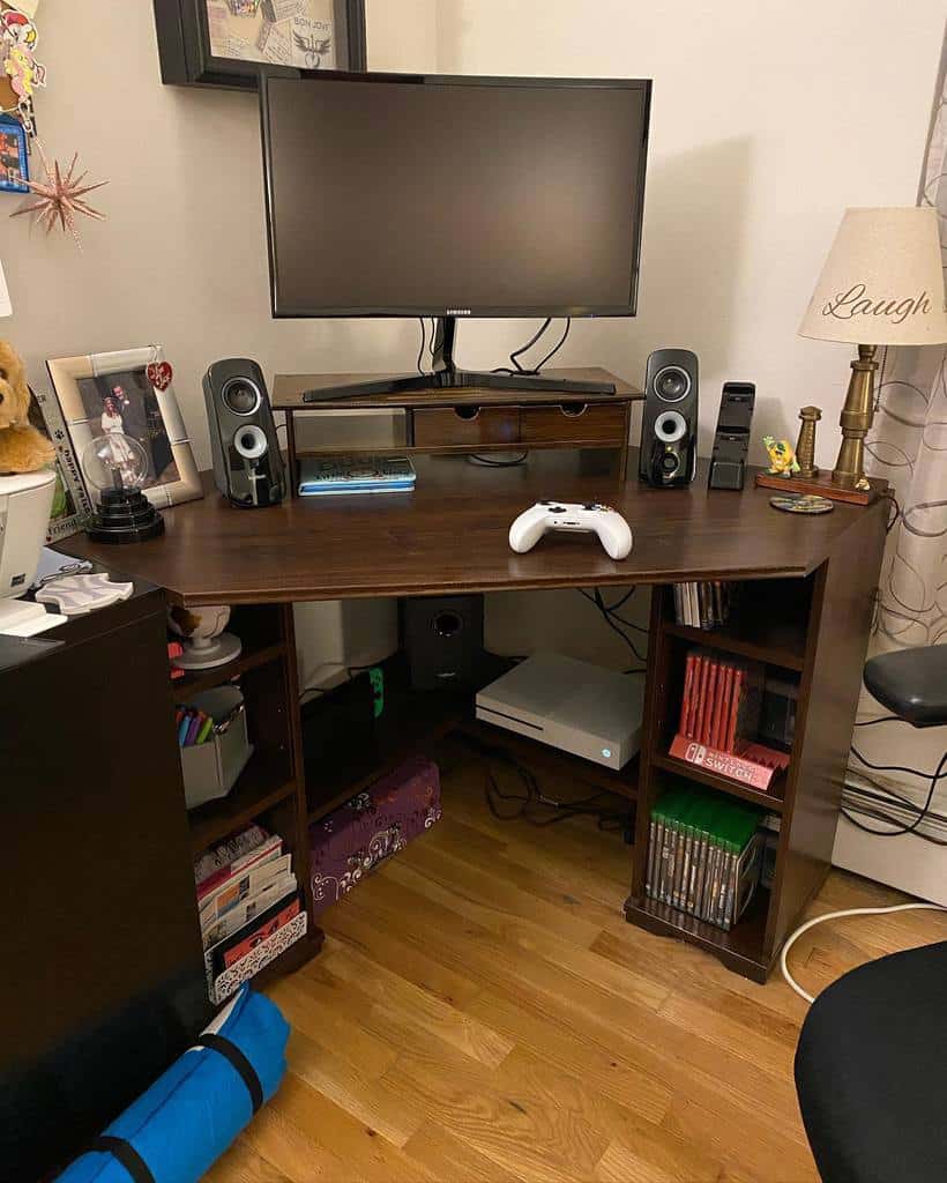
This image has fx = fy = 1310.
Prompt: For a 0.3 m opening, is the computer monitor near (455, 196) narrow enough?
Response: no

Prompt: What's the span of the monitor stand near (454, 378) along its longest direction, in m? Round it.
Response: ~0.5 m

Prompt: Could you tell me how far apart the computer monitor near (455, 196) and the white cable near (837, 919) really are, in m? Round it.
Response: ~1.2 m

